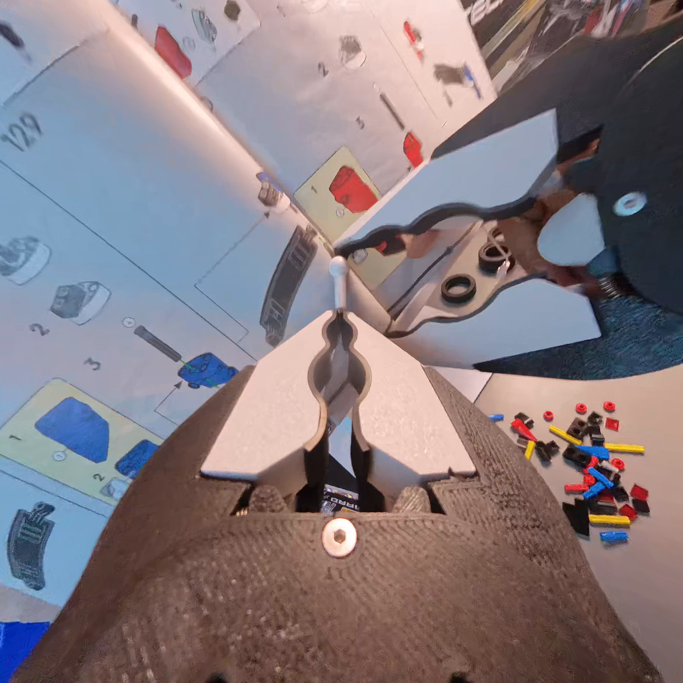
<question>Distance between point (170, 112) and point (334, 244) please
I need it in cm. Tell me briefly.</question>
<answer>Between point (170, 112) and point (334, 244), the distance is 8.3 centimeters.</answer>
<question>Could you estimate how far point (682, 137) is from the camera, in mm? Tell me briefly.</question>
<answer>From the lens, point (682, 137) is about 73 millimeters away.</answer>
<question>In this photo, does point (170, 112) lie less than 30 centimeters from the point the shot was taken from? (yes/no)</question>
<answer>yes</answer>
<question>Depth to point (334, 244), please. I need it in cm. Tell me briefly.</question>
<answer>The estimated depth of point (334, 244) from the camera is 15.1 centimeters.</answer>
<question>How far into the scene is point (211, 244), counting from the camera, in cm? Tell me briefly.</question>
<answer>The estimated depth of point (211, 244) from the camera is 12.2 centimeters.</answer>
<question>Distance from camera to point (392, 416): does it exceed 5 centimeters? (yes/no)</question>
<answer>yes</answer>
